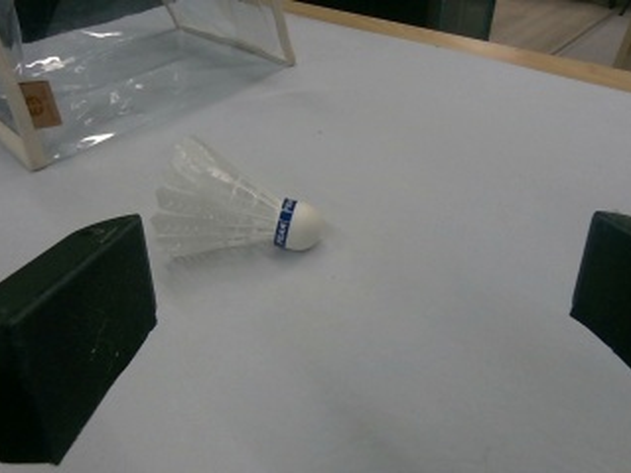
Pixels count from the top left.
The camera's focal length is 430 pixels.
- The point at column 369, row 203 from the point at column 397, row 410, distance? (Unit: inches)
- Best guess: 5.1 inches.
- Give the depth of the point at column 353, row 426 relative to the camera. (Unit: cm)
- Roughly 16.4 centimeters.
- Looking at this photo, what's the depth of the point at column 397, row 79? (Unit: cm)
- I'd say 38.6 centimeters.
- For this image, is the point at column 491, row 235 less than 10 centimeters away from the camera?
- No.
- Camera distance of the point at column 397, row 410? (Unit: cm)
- The depth is 16.7 centimeters.
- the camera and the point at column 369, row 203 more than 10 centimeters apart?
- Yes.
